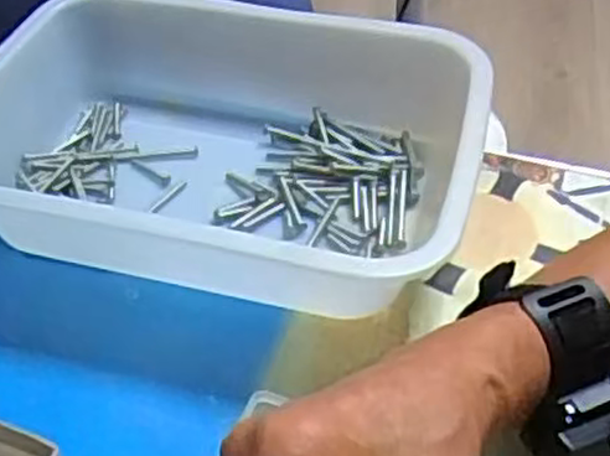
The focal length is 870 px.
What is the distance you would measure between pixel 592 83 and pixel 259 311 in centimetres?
117.0

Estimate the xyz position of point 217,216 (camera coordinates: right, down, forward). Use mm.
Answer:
(-51, -7, 501)

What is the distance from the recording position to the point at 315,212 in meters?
0.507

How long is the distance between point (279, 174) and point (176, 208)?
0.217 ft

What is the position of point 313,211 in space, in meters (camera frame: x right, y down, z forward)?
(0.005, -0.010, 0.508)

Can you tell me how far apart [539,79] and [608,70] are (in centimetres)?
11.9

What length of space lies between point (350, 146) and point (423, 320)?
0.443 feet

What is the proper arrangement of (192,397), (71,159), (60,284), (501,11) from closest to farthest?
(192,397), (60,284), (71,159), (501,11)

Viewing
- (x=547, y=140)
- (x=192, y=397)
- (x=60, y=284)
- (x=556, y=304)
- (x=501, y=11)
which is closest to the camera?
(x=556, y=304)

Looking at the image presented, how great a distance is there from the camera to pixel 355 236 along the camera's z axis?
1.612 ft

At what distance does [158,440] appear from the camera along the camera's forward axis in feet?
1.346

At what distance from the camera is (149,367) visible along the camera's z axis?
0.434 m

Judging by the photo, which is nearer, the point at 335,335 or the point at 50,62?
the point at 335,335

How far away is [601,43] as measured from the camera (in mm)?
1528

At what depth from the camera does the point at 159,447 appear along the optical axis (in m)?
0.407

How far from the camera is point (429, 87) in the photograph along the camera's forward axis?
1.723 ft

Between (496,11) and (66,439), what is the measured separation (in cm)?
134.5

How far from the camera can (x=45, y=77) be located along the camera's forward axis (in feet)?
1.768

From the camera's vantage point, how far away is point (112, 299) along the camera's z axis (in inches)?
18.28

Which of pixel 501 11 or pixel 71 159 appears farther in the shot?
pixel 501 11

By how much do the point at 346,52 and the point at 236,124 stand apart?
0.291 ft

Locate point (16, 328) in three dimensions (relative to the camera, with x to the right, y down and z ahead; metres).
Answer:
(-0.152, 0.053, 0.454)
